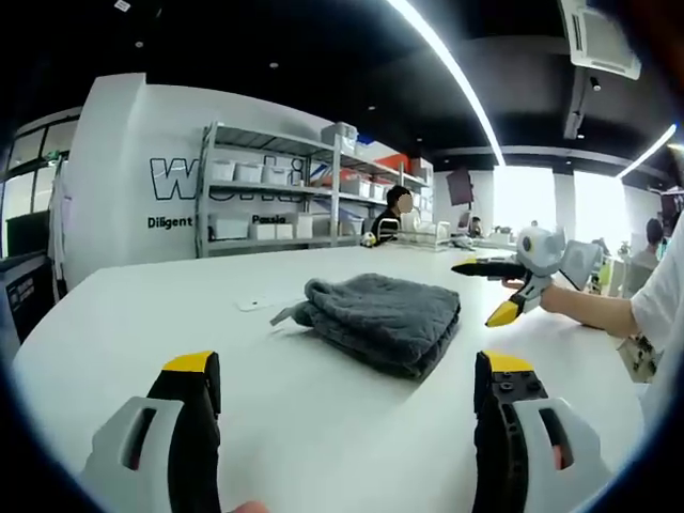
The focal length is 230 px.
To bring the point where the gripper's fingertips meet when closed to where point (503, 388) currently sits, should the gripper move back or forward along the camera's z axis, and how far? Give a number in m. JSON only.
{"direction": "back", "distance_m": 0.065}

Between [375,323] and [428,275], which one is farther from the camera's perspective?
[428,275]

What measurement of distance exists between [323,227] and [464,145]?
12.935 feet

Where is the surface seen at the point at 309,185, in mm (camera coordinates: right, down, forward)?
(-511, -1004, 3067)

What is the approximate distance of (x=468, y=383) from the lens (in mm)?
169

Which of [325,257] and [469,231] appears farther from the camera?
[469,231]

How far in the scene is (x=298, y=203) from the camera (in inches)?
119.55

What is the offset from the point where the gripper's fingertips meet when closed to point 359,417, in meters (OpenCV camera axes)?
(0.013, 0.072, 0.016)

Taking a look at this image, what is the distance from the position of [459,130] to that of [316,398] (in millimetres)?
4879

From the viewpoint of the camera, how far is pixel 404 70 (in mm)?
2001

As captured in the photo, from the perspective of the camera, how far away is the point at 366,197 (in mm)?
3189

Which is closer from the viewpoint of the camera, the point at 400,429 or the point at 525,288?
the point at 400,429

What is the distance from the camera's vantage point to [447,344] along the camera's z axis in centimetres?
24.0

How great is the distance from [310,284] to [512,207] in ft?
21.470

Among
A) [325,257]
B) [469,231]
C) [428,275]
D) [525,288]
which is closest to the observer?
[525,288]

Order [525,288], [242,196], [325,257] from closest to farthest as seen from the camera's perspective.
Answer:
1. [525,288]
2. [325,257]
3. [242,196]

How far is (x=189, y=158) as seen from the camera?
6.186ft

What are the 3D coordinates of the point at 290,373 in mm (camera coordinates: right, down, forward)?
(-53, 112, 193)

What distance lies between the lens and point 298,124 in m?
2.839

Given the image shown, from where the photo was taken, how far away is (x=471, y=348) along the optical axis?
9.13 inches

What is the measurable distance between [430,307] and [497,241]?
3583 mm

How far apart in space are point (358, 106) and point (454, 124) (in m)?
1.894

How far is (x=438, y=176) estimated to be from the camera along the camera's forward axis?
5.776 m

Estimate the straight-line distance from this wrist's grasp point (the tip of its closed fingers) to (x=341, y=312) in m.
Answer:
0.113

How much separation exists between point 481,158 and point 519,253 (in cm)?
636.8

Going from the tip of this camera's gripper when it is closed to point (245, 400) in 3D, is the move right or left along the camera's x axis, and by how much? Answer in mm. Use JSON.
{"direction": "left", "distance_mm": 80}

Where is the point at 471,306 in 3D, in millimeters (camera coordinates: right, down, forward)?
(241, 95, 377)
